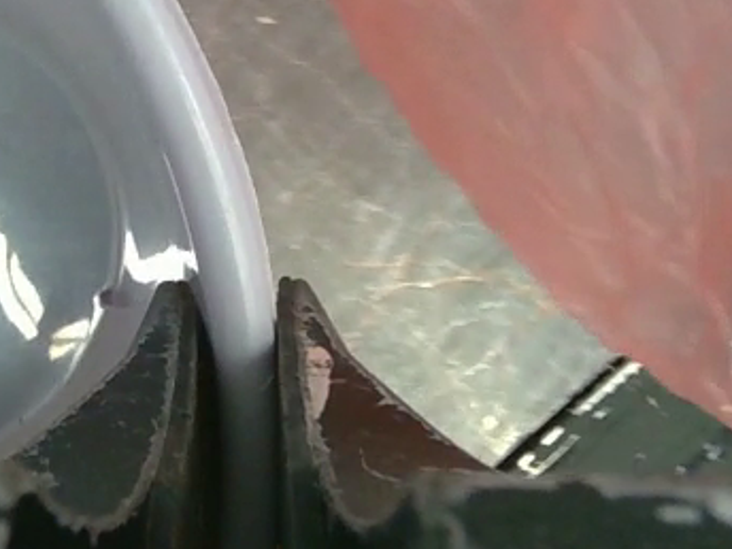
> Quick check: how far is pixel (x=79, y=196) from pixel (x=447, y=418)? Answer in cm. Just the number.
26.2
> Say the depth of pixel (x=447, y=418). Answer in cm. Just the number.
43.2
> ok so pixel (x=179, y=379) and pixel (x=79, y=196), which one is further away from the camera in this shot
pixel (x=79, y=196)
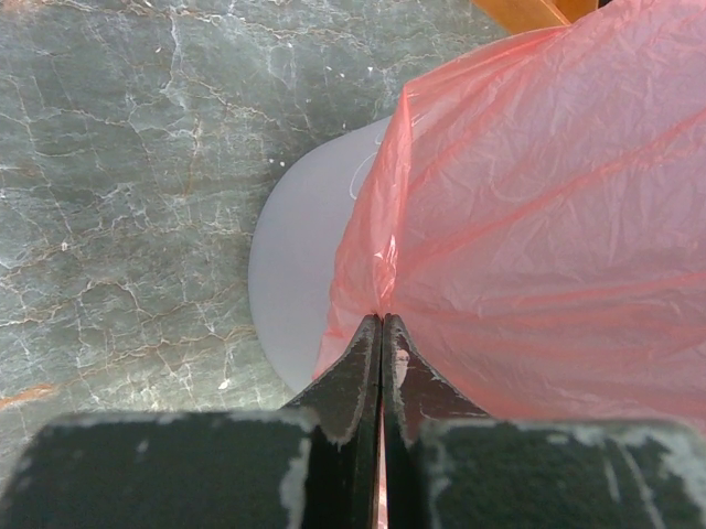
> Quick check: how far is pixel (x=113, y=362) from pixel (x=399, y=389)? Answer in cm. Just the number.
19.5
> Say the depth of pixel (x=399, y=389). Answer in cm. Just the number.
8.6
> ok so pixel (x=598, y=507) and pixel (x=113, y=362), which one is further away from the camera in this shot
pixel (x=113, y=362)
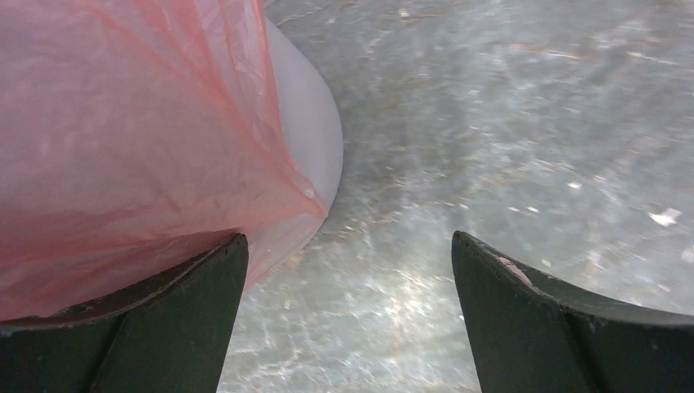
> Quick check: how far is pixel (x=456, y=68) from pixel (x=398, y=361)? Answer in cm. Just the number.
19.9
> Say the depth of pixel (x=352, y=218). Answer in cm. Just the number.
25.2
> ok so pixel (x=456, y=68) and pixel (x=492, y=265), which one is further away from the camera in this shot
pixel (x=456, y=68)
